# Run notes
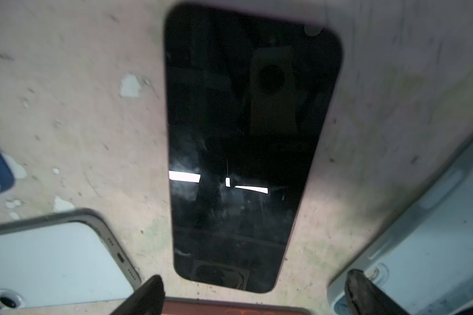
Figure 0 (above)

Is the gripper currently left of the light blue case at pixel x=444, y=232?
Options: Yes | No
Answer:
Yes
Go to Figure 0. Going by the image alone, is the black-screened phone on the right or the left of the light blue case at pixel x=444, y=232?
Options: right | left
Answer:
left
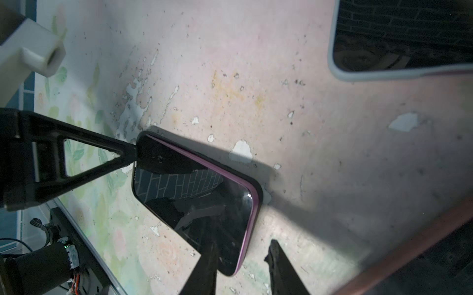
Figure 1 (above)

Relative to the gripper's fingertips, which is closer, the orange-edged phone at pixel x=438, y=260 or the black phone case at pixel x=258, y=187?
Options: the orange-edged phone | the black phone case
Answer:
the black phone case
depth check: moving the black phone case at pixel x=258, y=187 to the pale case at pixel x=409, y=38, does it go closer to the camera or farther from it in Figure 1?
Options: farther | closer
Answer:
closer
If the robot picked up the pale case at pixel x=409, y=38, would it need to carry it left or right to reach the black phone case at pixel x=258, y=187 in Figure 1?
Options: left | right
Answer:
left
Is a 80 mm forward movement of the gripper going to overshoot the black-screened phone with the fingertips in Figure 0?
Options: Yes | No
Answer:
Yes
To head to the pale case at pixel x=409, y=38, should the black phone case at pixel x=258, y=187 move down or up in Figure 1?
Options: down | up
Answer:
up
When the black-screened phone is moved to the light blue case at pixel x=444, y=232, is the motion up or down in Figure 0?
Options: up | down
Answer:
down
